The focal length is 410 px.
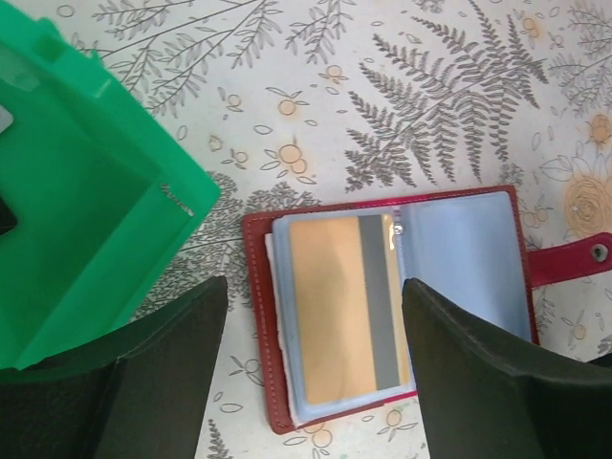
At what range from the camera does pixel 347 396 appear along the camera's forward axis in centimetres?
19.3

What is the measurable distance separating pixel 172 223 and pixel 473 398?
4.60 inches

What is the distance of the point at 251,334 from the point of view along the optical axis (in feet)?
0.644

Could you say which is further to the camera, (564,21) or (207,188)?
(564,21)

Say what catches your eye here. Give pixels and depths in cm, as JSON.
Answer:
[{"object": "gold-tan credit card", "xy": [335, 306], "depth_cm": 19.5}, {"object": "green bin", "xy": [96, 229], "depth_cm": 18.2}]

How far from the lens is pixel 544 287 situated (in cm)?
24.1

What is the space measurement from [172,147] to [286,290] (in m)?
0.083

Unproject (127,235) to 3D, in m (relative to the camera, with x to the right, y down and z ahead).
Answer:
(-0.063, 0.002, 0.147)

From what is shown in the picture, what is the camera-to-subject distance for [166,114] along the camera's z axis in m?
0.196

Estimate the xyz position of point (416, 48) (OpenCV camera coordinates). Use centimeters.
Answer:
(6.3, -10.4, 23.3)

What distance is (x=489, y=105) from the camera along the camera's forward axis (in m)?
0.242

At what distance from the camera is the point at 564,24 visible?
264 millimetres

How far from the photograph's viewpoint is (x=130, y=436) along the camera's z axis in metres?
0.073

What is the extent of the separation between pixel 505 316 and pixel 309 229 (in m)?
0.120

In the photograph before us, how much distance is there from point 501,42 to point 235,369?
0.244 m

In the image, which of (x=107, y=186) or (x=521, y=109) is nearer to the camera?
(x=107, y=186)

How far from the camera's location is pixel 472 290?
0.709 ft

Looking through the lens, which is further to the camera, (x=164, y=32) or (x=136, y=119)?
(x=164, y=32)
